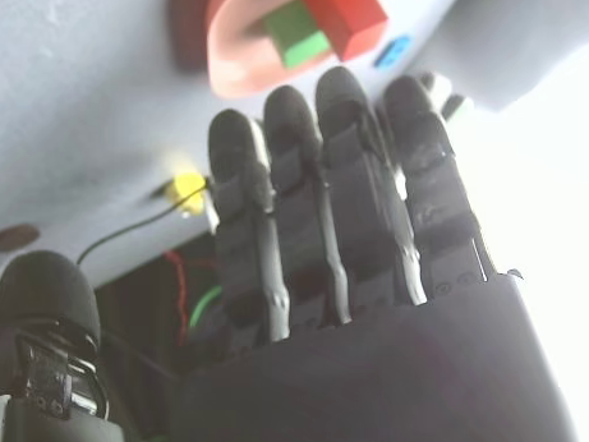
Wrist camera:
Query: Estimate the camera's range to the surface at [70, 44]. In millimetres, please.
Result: 249 mm
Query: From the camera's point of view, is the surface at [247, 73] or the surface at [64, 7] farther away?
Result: the surface at [247, 73]
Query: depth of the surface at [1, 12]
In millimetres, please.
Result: 207 mm
